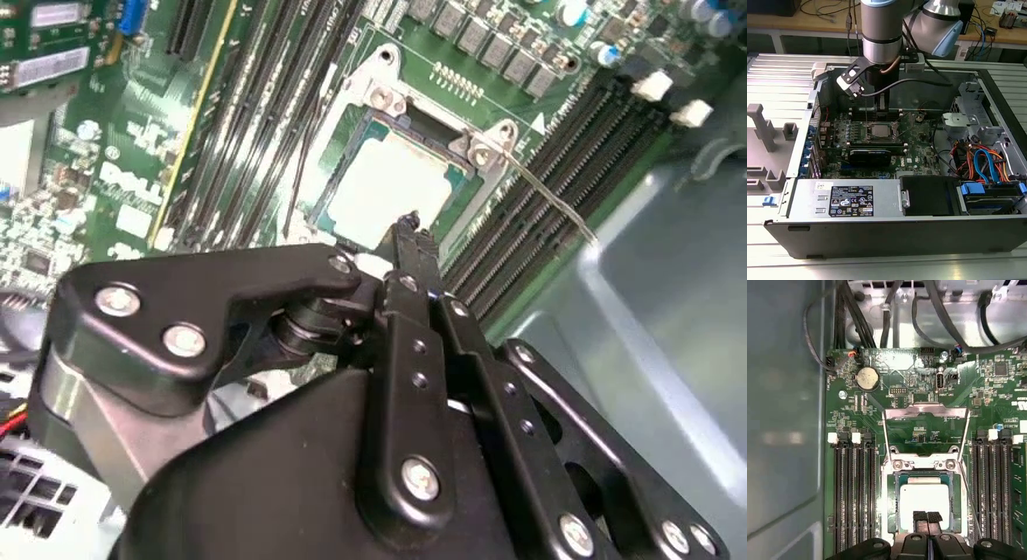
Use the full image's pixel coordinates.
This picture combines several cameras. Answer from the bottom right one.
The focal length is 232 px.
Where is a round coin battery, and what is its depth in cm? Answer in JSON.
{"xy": [867, 378], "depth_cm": 20.9}
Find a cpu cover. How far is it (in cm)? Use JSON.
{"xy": [925, 408], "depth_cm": 15.5}
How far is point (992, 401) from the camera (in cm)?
21.0
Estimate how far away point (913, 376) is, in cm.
21.4
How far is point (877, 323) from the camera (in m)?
0.237
